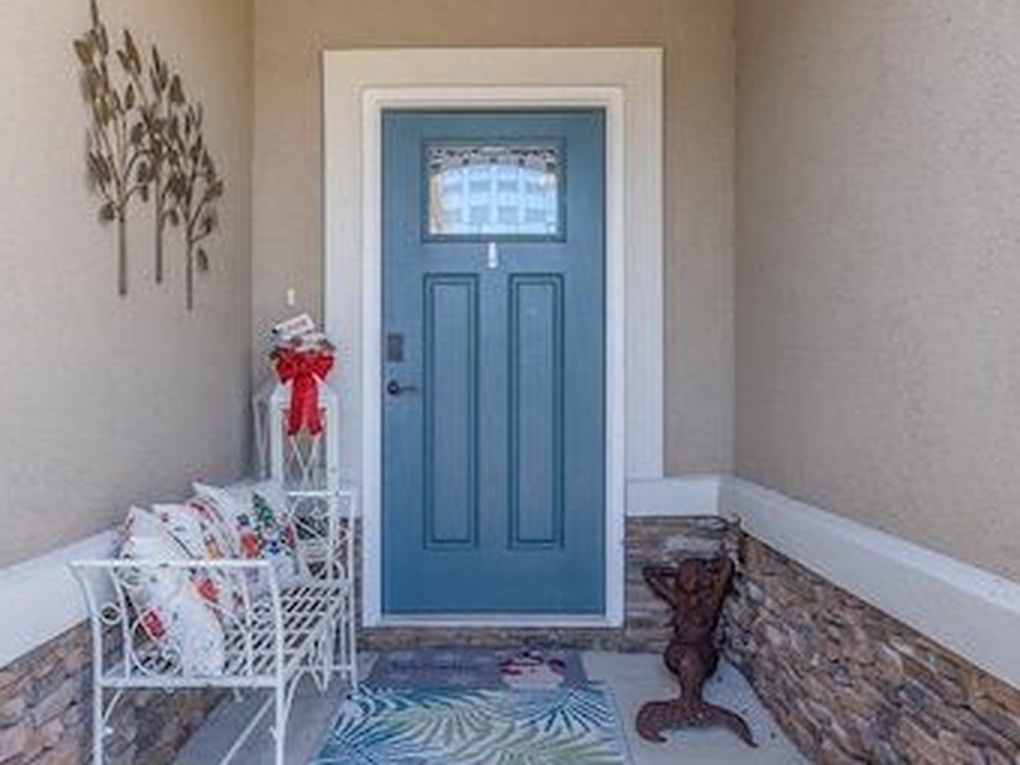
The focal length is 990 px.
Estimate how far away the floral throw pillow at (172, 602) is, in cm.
221.9
